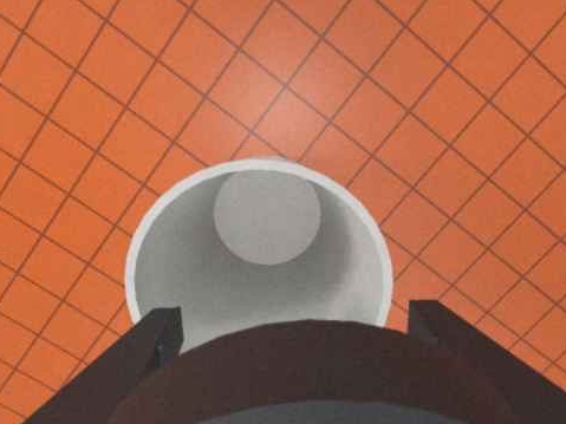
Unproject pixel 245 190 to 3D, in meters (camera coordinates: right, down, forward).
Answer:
(-0.019, -0.011, 0.212)

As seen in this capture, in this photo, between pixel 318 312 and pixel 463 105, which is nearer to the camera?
pixel 318 312

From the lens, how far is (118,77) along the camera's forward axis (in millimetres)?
200

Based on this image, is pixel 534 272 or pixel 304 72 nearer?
pixel 304 72

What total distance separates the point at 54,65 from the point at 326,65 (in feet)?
0.419

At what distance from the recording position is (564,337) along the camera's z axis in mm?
242

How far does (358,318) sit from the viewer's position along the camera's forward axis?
15.2 centimetres

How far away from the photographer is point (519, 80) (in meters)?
0.201

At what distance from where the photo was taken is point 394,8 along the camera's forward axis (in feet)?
0.627

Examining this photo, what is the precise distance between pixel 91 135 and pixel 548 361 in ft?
0.927

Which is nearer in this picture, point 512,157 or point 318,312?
point 318,312

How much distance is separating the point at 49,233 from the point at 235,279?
0.103m

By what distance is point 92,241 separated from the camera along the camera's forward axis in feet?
0.734

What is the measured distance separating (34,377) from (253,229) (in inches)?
6.25

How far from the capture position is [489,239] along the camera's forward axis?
0.224 metres

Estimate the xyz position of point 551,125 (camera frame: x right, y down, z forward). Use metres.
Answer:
(0.133, -0.043, 0.207)

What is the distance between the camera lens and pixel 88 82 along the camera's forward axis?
0.200 m
